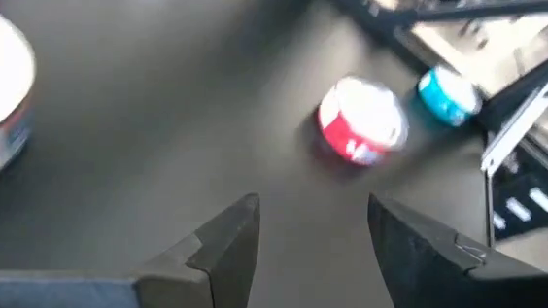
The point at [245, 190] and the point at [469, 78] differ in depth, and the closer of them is the point at [245, 190].
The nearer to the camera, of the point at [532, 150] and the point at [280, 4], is the point at [280, 4].
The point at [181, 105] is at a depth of 23cm.
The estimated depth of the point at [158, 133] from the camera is 21cm.
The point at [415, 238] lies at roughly 7cm from the camera.
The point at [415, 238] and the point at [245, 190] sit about 16cm from each other.
